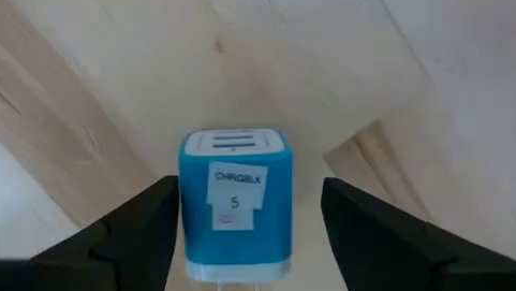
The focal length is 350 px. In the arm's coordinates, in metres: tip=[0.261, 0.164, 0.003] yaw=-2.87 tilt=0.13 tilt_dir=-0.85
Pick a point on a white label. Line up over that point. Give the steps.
White label: pixel (235, 204)
Going straight down, the gripper lands at: (253, 191)
Gap right in the image: about -0.005 m
Gap up in the image: about 0.007 m (measured in the arm's xy plane; from this camera angle, the point appears below the landing spot)
Image right, in the arm's axes = (cos(yaw), sin(yaw)) = (cos(-2.87), sin(-2.87)) = (-0.963, -0.268)
Image up, in the arm's axes = (-sin(yaw), cos(yaw)) = (0.268, -0.963)
Move = gap right * image right + gap up * image up = -0.005 * (-0.963, -0.268) + 0.007 * (0.268, -0.963) = (0.007, -0.005) m
Target = tip + move = (0.261, 0.164) + (0.007, -0.005) = (0.268, 0.159) m
Length of the move = sqrt(0.007^2 + (-0.005)^2) = 0.009 m
Already lined up (within 0.02 m)? 0.009 < 0.02, so yes
